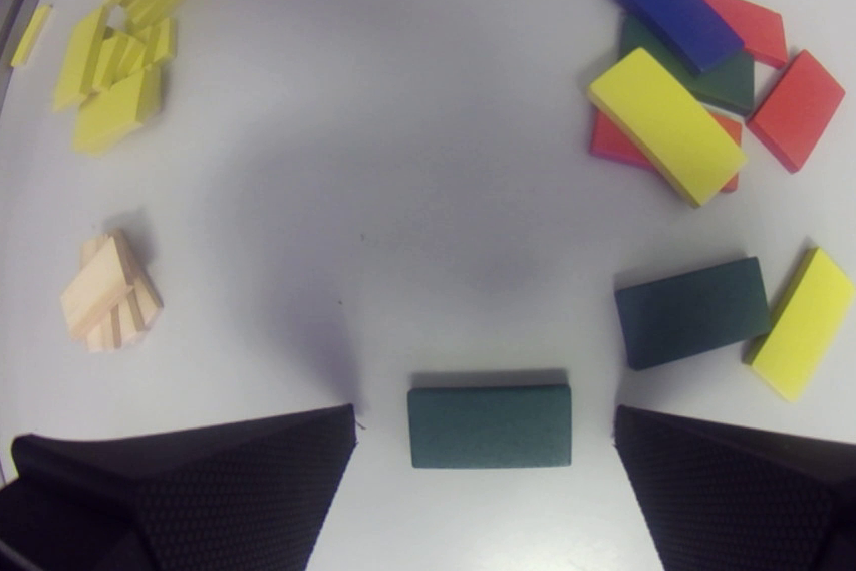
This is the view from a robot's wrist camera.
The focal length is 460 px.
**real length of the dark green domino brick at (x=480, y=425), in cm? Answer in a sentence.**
It's about 4.1 centimetres long.

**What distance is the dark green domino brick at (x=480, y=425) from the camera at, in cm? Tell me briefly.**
About 11.4 centimetres.

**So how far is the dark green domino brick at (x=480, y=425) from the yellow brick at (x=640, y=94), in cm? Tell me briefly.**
approx 9.4 centimetres

